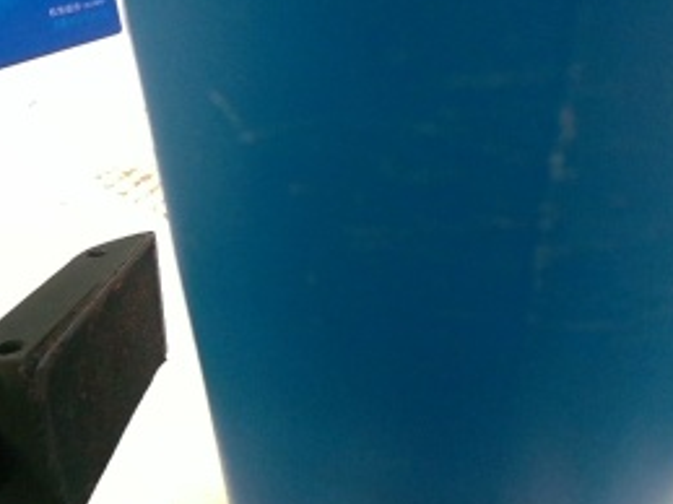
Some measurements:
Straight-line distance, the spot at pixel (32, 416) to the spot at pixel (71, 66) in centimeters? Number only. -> 40.4
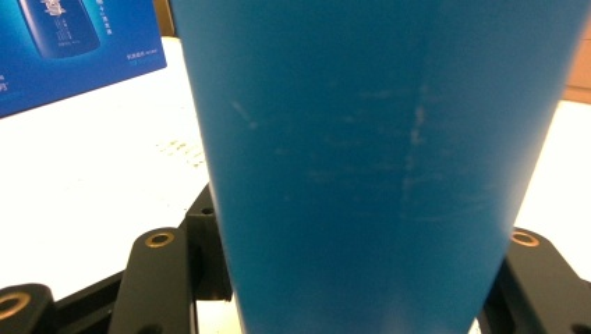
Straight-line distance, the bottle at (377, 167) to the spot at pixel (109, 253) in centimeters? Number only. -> 17.9
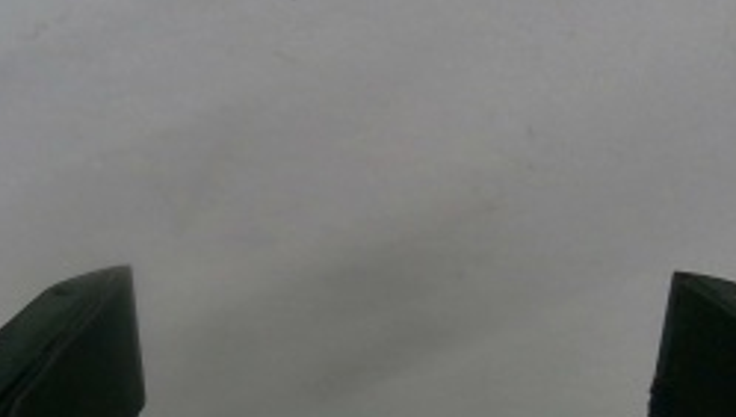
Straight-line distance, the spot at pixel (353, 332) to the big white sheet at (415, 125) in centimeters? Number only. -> 5.0
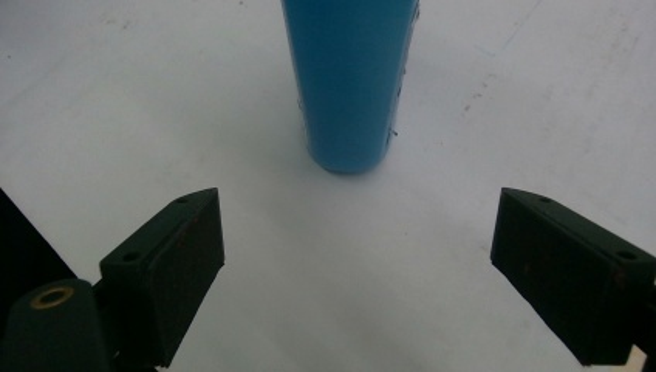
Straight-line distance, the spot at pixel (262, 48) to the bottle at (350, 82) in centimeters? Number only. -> 12.9
